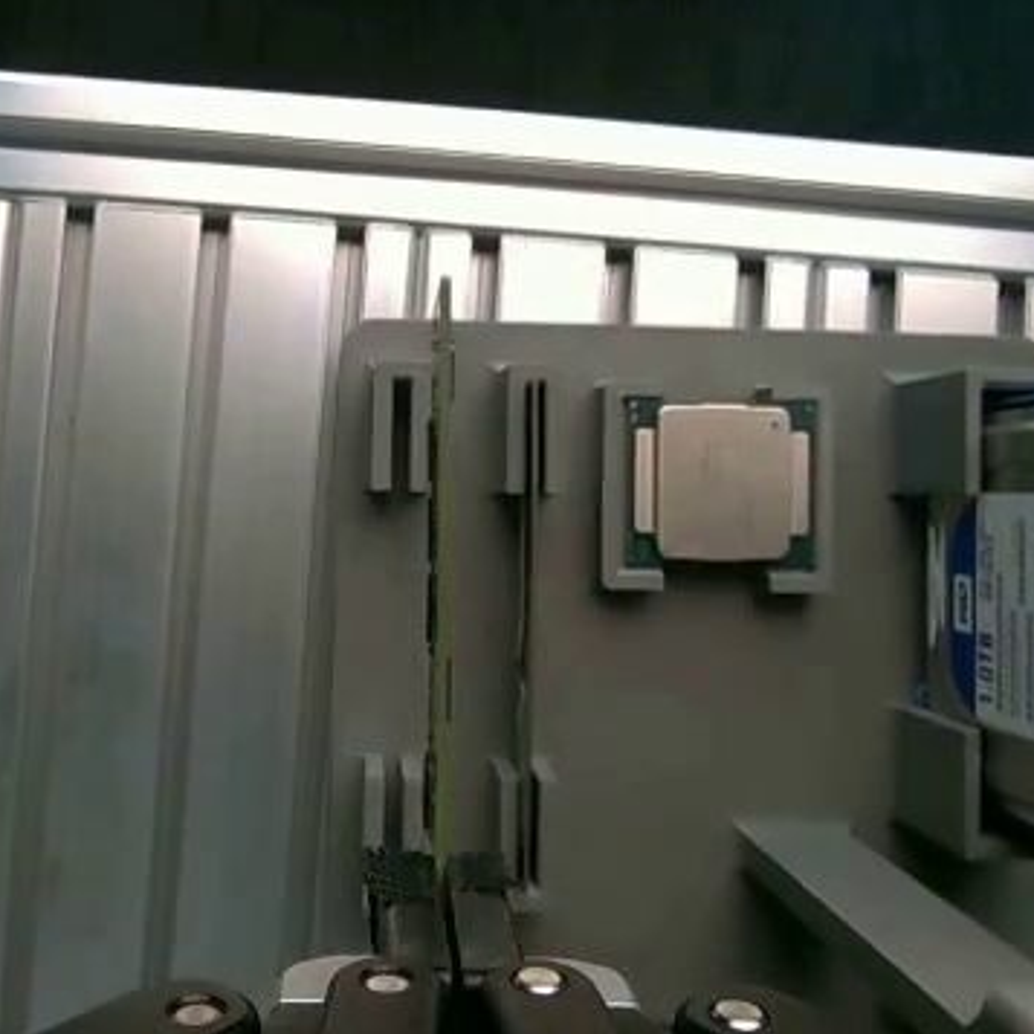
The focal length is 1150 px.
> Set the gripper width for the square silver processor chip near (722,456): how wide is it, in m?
Just about 0.038 m.
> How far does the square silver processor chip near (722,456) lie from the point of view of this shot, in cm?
Close to 31.4 cm.
